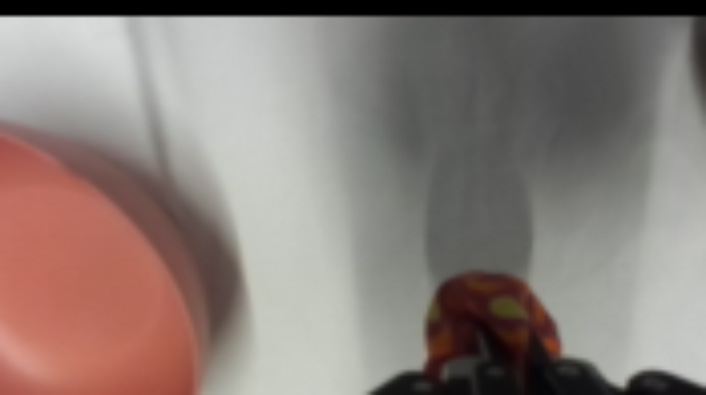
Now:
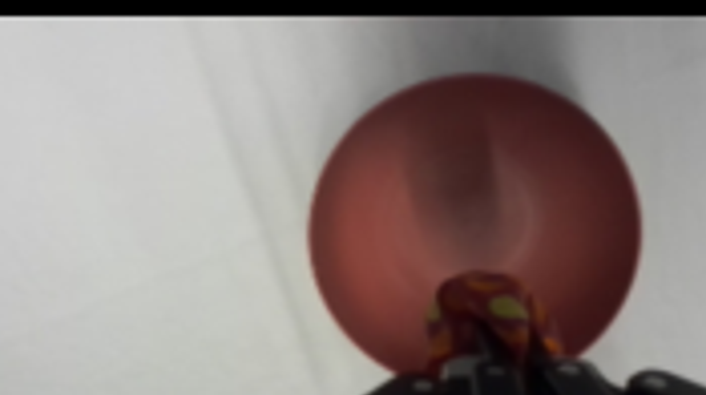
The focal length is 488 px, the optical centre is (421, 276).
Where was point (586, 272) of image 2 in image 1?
[189, 374]
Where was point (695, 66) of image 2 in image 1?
[350, 146]
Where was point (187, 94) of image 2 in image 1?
out of view
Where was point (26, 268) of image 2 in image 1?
out of view
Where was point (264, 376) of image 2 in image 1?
out of view
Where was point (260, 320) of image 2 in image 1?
out of view
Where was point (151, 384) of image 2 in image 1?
out of view
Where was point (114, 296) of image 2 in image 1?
out of view
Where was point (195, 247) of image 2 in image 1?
out of view
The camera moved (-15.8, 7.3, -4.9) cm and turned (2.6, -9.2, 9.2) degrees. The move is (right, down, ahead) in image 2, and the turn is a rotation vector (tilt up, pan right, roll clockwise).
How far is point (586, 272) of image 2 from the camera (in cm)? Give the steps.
Same point in image 1: (189, 374)
Lens distortion: small
With the camera's turn undone = (189, 374) rotated by (-2.6, 9.2, -9.2) degrees = (296, 419)
Shift in x = 296 - 586 = -290 px
Pixels from centre = 296 - 421 = -125 px
Depth = (focal length × move right - pixels from centre × move ahead) / shift = (488 × (-15.8) - (-125) × (-4.9)) / (-290) = (-7710.4 - 612.5) / (-290) = -8322.9 / (-290) = 28.7 cm
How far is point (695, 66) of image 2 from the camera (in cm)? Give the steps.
Same point in image 1: (350, 146)
Lens distortion: small
With the camera's turn undone = (350, 146) rotated by (-2.6, 9.2, -9.2) degrees = (411, 177)
Shift in x = 411 - 695 = -284 px
Pixels from centre = 411 - 421 = -10 px
Depth = (focal length × move right - pixels from centre × move ahead) / shift = (488 × (-15.8) - (-10) × (-4.9)) / (-284) = (-7710.4 - 49) / (-284) = -7759.4 / (-284) = 27.3 cm
